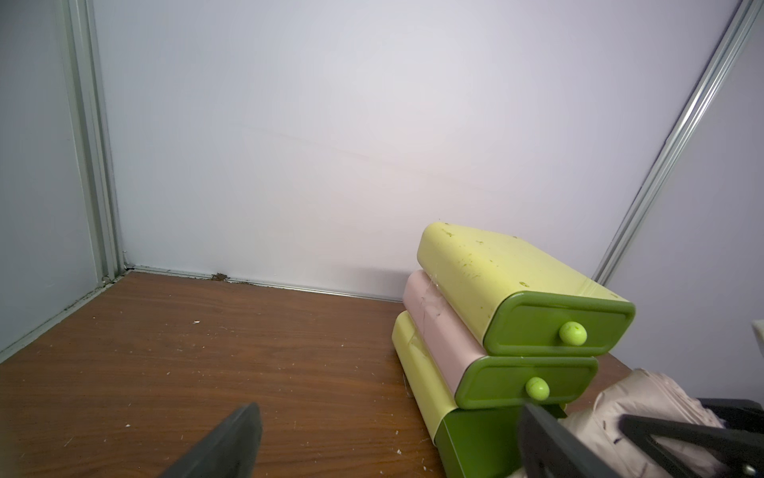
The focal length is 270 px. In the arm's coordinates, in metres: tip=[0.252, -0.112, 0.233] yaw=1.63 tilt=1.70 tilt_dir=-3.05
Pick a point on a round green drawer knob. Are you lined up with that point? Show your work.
Round green drawer knob: pixel (571, 331)
Going straight down, the gripper lands: below the image
Error right in the image ≈ 0.208 m
Error up in the image ≈ 0.164 m
Image right, in the arm's axes = (cos(yaw), sin(yaw)) = (cos(1.63), sin(1.63)) = (-0.059, 0.998)
Image up, in the arm's axes = (-sin(yaw), cos(yaw)) = (-0.998, -0.059)
Move = error right × image right + error up × image up = 0.208 × (-0.059, 0.998) + 0.164 × (-0.998, -0.059) = (-0.176, 0.198) m
Target = tip + move = (0.252, -0.112) + (-0.176, 0.198) = (0.076, 0.086) m
Distance to move = √((-0.176)² + 0.198²) = 0.265 m
Lined up (within 0.02 m)? 0.265 ≥ 0.02, so no
